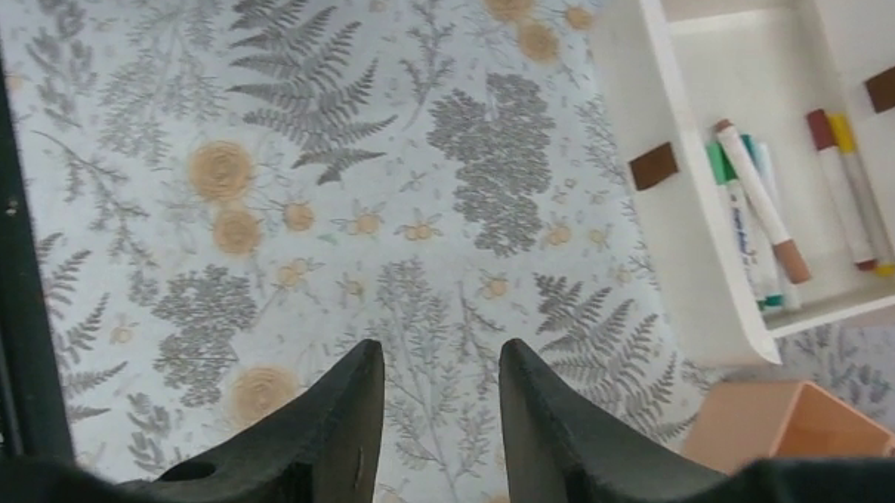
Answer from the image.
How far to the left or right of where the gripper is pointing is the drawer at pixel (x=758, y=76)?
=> 0.236 meters right.
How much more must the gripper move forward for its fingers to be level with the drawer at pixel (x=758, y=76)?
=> Around 0.339 meters forward.
